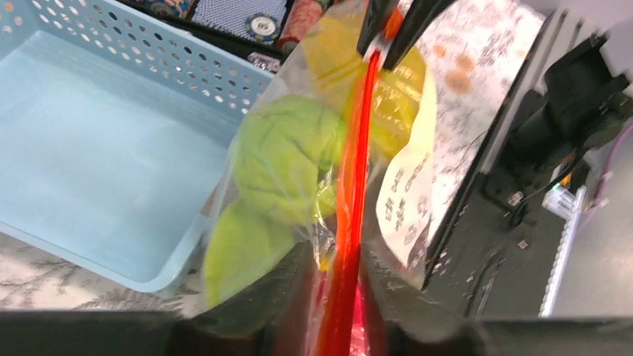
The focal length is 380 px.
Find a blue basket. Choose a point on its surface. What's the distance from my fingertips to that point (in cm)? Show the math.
Where the fingertips would meet: pixel (334, 251), depth ≈ 14.9 cm
Blue basket: pixel (106, 101), depth ≈ 38.6 cm
Forward = object depth − fingertip depth = 38.6 − 14.9 = 23.7 cm
Right of the fingertips ≈ -23.6 cm
Down from the fingertips ≈ -12.2 cm
Distance = √(forward² + right² + down²) = √(23.7² + (-23.6)² + (-12.2)²) = 35.6 cm
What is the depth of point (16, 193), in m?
0.332
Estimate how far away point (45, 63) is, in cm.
38.7
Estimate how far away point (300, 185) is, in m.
0.170
